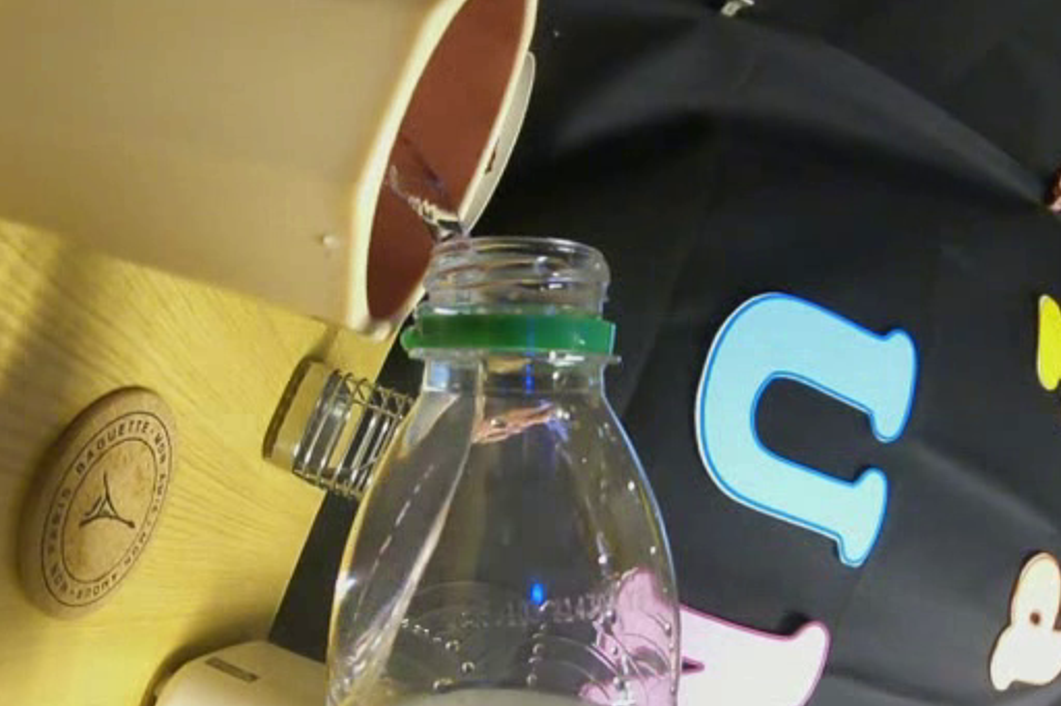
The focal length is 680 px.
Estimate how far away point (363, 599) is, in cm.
10.0
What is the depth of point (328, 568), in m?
0.65
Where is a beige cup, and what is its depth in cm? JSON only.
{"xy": [170, 75], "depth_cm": 5.1}
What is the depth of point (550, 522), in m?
0.10
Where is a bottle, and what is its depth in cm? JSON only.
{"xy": [502, 599], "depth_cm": 9.4}
